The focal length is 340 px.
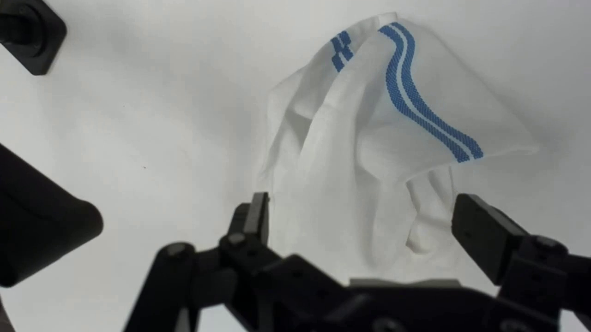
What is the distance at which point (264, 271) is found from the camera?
94mm

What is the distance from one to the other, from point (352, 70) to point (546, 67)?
163 millimetres

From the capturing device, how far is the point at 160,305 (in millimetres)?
86

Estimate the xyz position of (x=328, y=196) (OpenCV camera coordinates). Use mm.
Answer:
(27, 25, 286)

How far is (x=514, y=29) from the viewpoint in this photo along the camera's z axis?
279 mm

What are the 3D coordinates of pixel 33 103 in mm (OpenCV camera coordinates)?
(-341, -83, 439)

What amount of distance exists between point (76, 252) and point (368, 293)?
1.757 ft

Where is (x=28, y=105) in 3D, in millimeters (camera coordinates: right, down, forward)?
(-350, -81, 442)

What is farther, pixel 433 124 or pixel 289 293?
pixel 433 124

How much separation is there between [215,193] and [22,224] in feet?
0.741

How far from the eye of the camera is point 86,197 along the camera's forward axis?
45.8cm

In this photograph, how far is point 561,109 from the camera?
0.285 m

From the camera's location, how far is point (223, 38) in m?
0.349

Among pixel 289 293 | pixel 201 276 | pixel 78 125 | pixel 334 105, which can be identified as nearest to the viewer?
pixel 289 293

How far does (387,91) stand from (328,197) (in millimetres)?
100

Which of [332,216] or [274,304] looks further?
[332,216]

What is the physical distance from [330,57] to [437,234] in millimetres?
187

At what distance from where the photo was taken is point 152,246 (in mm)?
451

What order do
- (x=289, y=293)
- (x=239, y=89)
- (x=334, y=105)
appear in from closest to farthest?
(x=289, y=293) < (x=334, y=105) < (x=239, y=89)

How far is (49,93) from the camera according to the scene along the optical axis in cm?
42.7

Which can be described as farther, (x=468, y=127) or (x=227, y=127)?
(x=227, y=127)

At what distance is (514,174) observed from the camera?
310 millimetres

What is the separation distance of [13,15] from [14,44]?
0.112 ft
